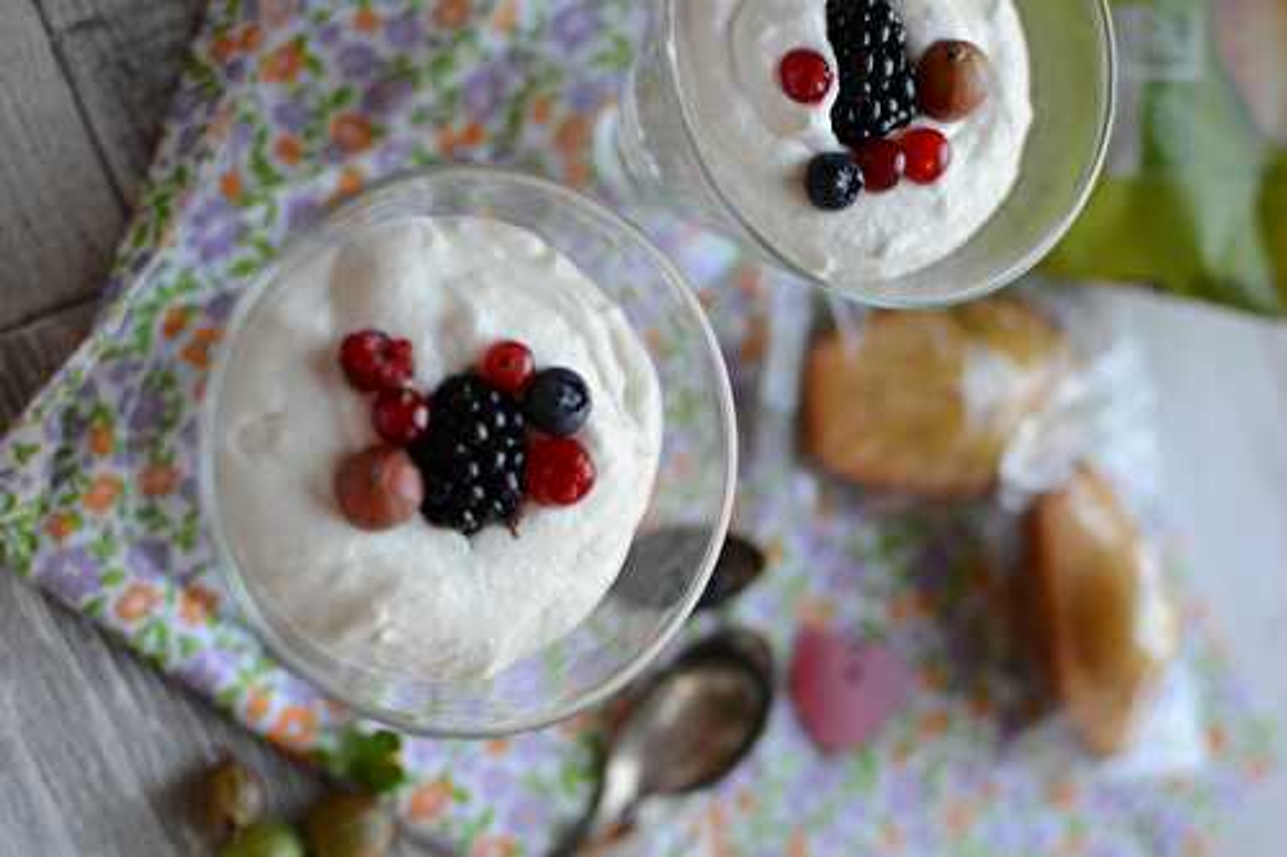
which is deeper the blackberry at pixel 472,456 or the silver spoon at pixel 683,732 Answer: silver spoon
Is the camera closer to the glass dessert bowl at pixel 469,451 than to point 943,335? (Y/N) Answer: Y
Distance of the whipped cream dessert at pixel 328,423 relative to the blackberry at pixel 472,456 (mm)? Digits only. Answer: 24
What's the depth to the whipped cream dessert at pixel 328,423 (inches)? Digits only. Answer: 13.5
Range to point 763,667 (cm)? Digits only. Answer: 43.6
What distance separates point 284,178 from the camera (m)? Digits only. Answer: 0.398
